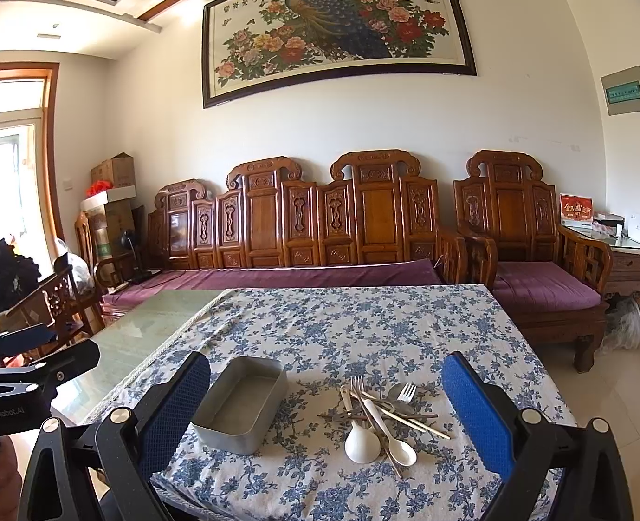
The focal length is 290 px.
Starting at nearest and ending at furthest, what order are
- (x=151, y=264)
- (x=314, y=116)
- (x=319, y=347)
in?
(x=319, y=347), (x=314, y=116), (x=151, y=264)

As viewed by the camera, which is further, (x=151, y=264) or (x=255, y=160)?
(x=151, y=264)

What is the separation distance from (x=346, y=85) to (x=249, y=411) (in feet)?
5.681

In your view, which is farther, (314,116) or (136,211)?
(136,211)

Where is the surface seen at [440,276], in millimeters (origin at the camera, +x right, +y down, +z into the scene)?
(594, 73, 1322)

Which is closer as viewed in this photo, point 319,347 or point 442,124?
point 319,347

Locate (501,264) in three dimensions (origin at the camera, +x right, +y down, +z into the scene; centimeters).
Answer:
(97.8, 0.8, 132.3)

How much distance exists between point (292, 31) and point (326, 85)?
50.2cm

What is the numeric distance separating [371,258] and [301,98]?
1.084 meters

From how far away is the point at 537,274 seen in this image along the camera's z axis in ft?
3.667

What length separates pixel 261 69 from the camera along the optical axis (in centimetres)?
156.7

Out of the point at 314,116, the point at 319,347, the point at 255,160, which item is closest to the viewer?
the point at 319,347

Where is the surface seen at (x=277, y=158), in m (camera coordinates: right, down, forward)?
(-0.264, -0.635, 1.696)

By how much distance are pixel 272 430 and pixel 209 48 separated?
2320mm

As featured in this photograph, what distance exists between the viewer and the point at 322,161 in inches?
66.00

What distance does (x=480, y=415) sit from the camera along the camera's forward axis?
7.6 cm

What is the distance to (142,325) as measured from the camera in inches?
33.58

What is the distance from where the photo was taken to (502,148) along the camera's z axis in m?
1.379

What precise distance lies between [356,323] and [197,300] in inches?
25.15

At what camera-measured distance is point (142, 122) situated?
6.126 feet

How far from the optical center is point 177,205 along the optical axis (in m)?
1.935

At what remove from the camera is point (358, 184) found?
161.0 cm

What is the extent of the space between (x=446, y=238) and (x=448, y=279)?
0.190m
